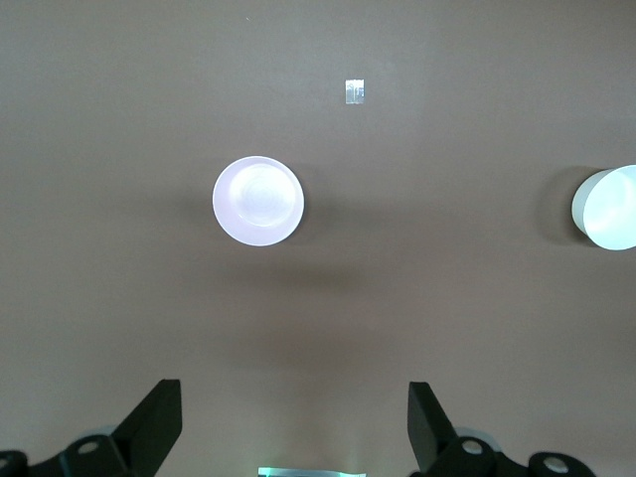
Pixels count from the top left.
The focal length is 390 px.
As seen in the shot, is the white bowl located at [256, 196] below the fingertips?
No.
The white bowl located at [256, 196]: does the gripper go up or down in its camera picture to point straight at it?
Needs to go up.
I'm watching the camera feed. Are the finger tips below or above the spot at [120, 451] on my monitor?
In the photo, the finger tips are above the spot at [120, 451].
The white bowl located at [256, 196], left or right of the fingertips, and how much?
For the white bowl located at [256, 196]: 0.082 m to the left.
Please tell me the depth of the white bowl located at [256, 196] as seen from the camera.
Approximately 0.549 m.
